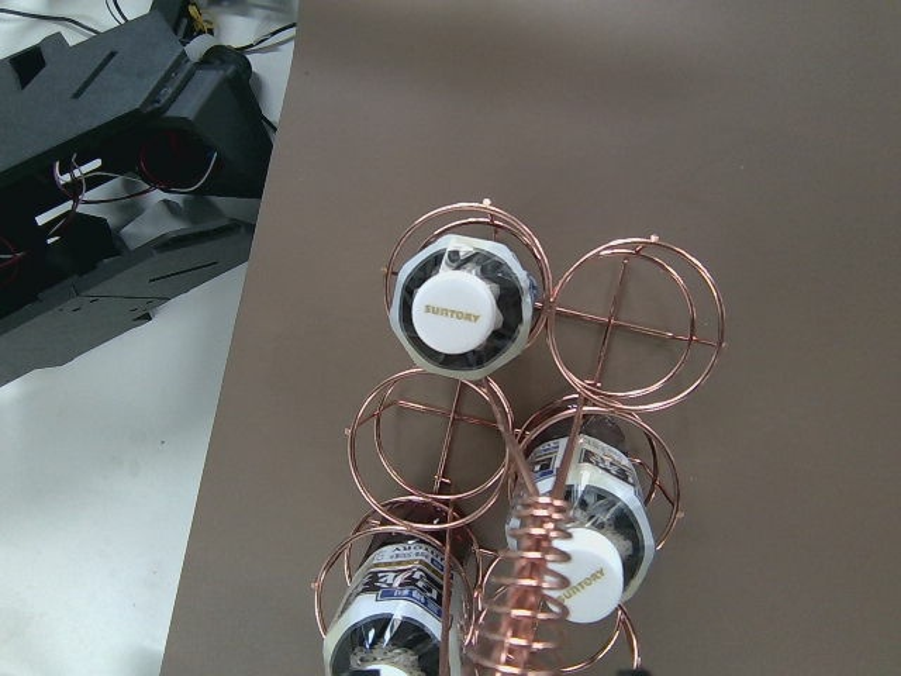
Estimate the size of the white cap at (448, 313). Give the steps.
Real size: about 3.4 cm
Edges: (414, 326), (495, 297)
Apparent size = sqrt((495 - 414)^2 + (326 - 297)^2) = 86 px
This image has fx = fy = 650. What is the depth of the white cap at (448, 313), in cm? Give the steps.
Distance from the camera = focal length * real size / apparent size = 650 * 3.4 / 86 = 25.7 cm
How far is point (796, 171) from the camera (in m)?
0.43
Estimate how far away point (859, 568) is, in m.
0.43
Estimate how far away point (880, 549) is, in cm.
43.2
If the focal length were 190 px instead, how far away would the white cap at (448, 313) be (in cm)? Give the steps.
Distance from the camera = focal length * real size / apparent size = 190 * 3.4 / 86 = 7.5 cm
